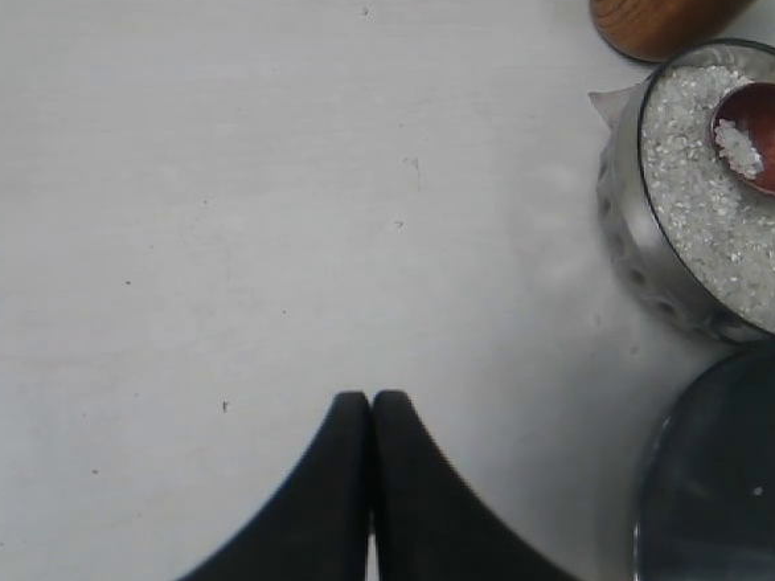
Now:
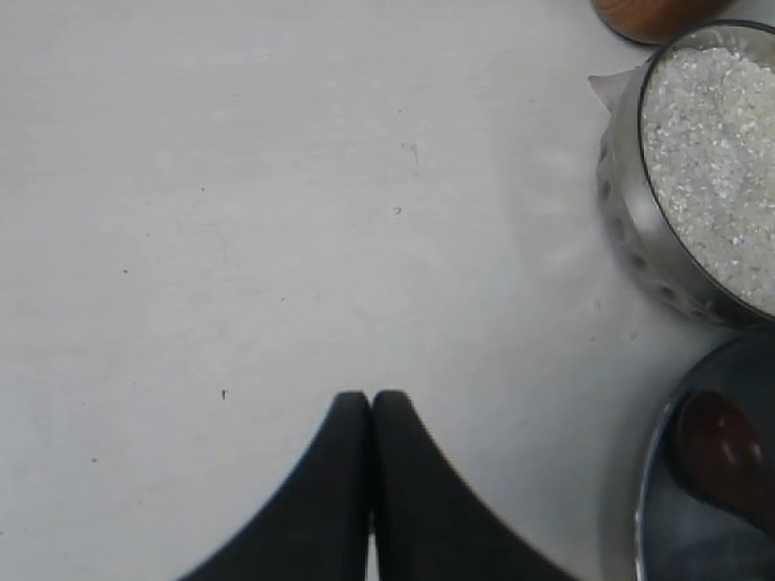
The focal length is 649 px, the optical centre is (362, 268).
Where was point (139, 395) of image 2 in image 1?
[140, 406]
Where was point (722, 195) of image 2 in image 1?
[721, 212]
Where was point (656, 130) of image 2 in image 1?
[655, 147]
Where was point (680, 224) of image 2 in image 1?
[679, 240]
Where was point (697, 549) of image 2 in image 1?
[696, 566]
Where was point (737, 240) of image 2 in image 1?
[736, 256]
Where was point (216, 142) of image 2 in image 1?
[219, 155]
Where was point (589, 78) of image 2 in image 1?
[589, 95]
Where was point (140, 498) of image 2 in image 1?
[140, 510]
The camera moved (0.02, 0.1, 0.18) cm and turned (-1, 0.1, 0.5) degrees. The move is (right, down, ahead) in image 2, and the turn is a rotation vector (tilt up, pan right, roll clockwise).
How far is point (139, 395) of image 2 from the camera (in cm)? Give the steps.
In image 1: (140, 406)
Lens distortion: small
Corrected for the turn = (140, 406) rotated by (1, -0.1, -0.5) degrees = (141, 396)
Parallax in x = 141 − 139 = 2 px, too small to triangulate
Estimated depth ≈ 24.6 cm
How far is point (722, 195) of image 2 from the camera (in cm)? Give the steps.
In image 1: (721, 212)
Lens distortion: small
Corrected for the turn = (721, 212) rotated by (1, -0.1, -0.5) degrees = (720, 197)
Parallax in x = 720 − 722 = -2 px, too small to triangulate
Estimated depth ≈ 28.1 cm
